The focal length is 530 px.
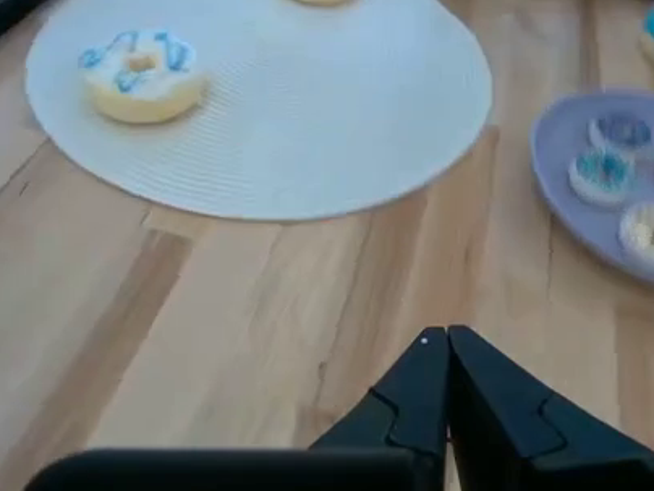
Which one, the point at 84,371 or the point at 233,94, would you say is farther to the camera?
the point at 233,94

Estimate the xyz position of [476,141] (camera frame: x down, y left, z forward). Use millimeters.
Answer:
(-80, -116, 397)

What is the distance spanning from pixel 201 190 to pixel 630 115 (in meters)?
0.34

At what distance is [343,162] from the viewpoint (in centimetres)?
37.7

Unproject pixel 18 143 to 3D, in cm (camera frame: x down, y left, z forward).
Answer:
(-6.7, 20.2, 37.9)

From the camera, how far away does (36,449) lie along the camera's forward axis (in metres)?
0.26

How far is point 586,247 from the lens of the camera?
33.4 centimetres

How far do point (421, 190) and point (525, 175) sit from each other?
8.3 cm

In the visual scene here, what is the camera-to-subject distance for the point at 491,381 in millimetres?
75

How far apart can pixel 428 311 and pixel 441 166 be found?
124 millimetres

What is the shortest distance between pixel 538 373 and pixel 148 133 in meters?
0.30

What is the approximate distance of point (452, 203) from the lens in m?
0.36

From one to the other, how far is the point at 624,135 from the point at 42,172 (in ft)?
1.35

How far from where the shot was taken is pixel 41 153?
1.229ft

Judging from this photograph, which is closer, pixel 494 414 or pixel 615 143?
pixel 494 414

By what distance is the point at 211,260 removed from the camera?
1.061 feet

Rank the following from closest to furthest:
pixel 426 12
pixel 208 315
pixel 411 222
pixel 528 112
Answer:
1. pixel 208 315
2. pixel 411 222
3. pixel 528 112
4. pixel 426 12

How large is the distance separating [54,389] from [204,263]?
0.10m

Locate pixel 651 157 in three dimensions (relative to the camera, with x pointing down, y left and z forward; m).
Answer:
(-0.069, -0.253, 0.380)

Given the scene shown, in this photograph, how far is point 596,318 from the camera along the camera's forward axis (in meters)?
0.30

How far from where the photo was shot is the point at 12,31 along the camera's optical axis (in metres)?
0.46

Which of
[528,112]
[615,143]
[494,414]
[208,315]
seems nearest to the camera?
[494,414]
